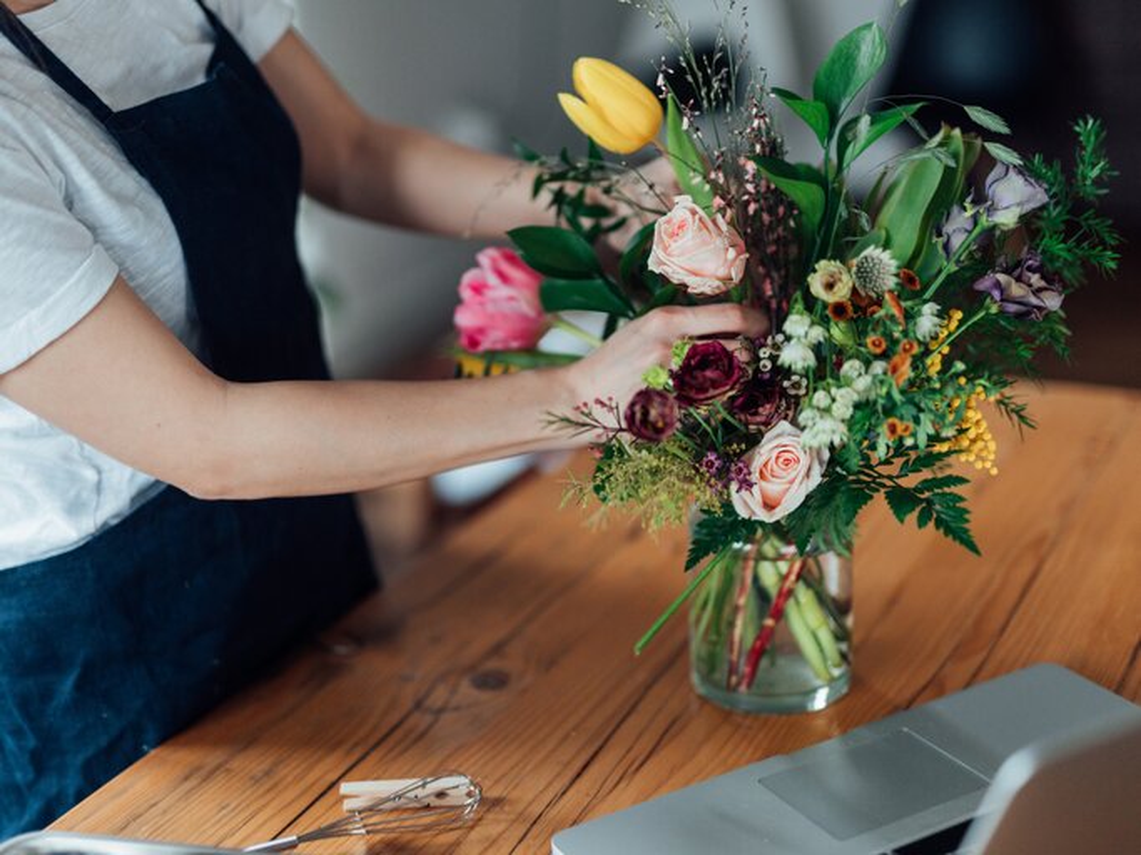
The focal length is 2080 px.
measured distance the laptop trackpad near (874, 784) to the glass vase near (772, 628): 0.12 metres
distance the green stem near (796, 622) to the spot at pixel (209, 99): 0.51 metres
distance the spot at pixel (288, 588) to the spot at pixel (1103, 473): 0.61 metres
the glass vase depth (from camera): 1.27 metres
